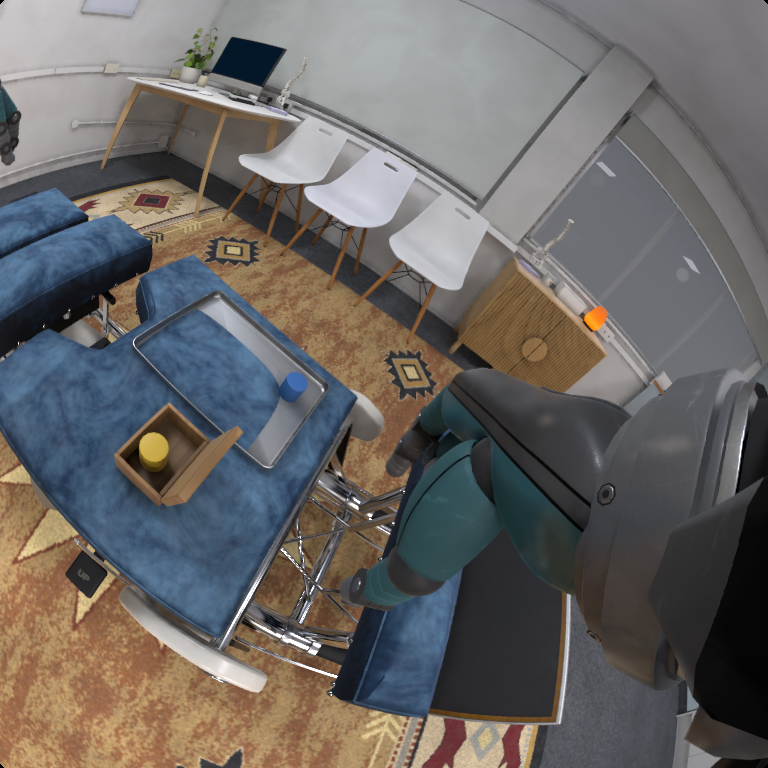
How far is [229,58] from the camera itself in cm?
121.2

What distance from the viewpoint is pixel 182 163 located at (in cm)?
204.5

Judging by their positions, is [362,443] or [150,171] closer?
[362,443]

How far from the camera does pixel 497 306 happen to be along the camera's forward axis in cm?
181.4

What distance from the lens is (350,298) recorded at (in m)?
1.892

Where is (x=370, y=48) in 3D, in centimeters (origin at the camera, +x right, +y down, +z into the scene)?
(-8.9, -220.5, 132.2)

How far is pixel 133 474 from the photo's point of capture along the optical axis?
292 millimetres

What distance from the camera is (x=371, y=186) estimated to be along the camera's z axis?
1.798m

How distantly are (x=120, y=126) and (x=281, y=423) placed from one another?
2678 millimetres

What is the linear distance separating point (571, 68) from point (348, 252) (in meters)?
2.099

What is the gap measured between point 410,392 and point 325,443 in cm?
107.4

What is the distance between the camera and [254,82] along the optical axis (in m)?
1.328

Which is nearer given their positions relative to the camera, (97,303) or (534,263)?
(97,303)

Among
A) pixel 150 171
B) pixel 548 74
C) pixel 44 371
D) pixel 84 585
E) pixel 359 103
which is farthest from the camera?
pixel 150 171

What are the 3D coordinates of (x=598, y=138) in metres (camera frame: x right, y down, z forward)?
(1.300, -1.488, 1.266)

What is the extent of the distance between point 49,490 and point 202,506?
219mm

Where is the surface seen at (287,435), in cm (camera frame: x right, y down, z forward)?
(-15.8, 8.4, 51.2)

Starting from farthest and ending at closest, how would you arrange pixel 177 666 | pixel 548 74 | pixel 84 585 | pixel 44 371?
pixel 548 74
pixel 177 666
pixel 84 585
pixel 44 371

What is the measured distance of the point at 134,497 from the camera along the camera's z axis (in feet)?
1.006

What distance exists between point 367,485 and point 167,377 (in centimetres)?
84.7

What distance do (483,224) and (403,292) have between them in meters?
0.805

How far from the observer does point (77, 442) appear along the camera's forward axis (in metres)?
0.283

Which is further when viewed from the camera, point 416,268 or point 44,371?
point 416,268
